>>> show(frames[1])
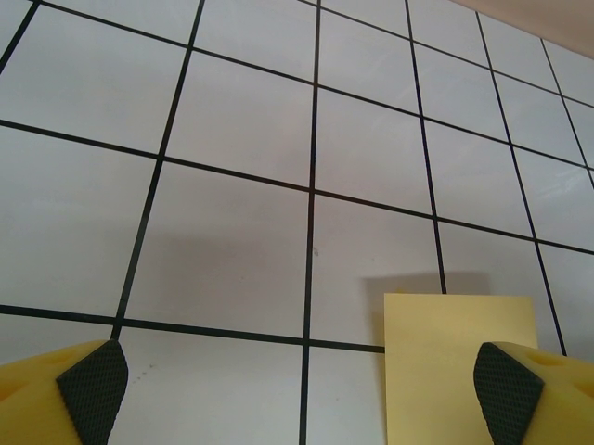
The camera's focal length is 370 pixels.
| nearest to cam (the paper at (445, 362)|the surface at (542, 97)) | the paper at (445, 362) |
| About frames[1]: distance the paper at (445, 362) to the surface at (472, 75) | 299 mm |
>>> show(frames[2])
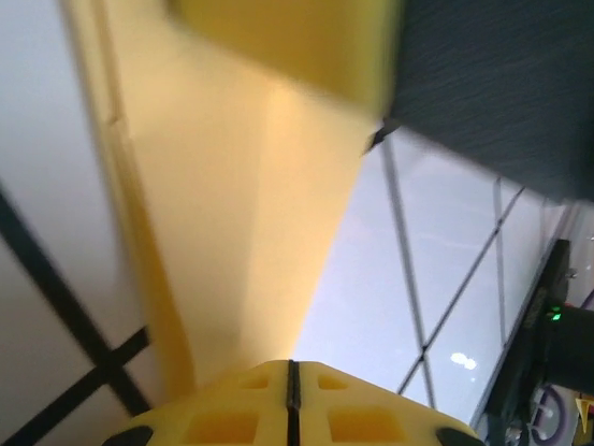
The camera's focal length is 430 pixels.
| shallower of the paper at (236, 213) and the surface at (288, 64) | the surface at (288, 64) |
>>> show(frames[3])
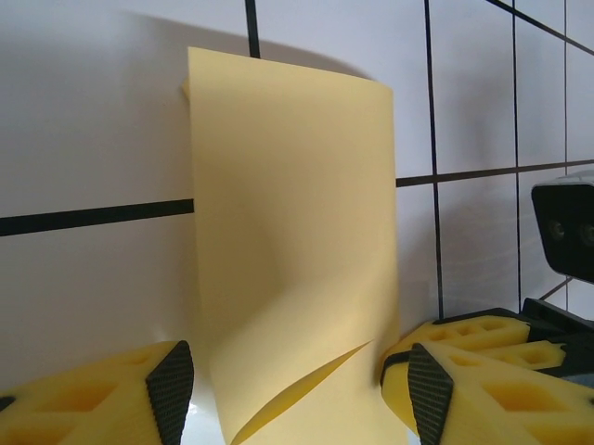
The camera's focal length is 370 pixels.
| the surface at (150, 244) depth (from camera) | 97 mm |
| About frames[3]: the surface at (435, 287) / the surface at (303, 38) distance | 131 mm |
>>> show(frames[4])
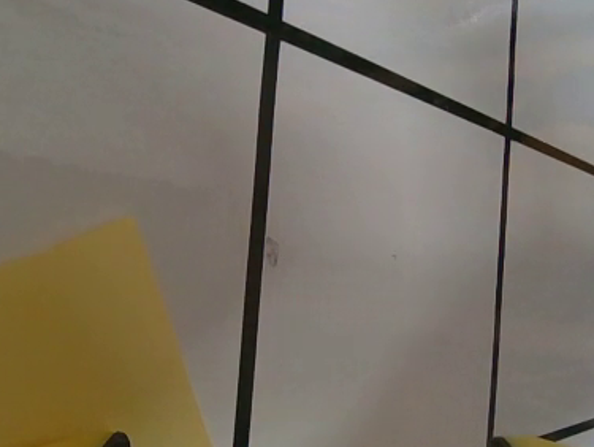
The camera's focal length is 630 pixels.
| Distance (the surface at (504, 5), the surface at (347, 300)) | 112 mm |
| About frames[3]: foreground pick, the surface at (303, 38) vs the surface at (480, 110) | the surface at (303, 38) |
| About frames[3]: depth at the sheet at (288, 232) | 121 mm |
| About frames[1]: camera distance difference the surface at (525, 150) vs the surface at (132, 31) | 92 mm |
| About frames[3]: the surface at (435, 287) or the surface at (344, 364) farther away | the surface at (435, 287) |
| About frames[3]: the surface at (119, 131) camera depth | 92 mm |
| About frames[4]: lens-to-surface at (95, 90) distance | 98 mm |
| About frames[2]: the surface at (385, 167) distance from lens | 137 mm |
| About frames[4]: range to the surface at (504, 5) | 192 mm |
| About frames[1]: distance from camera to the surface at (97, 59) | 240 mm |
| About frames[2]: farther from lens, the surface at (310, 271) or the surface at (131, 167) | the surface at (310, 271) |
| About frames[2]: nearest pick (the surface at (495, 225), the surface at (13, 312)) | the surface at (13, 312) |
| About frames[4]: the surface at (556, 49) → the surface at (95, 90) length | 177 mm |
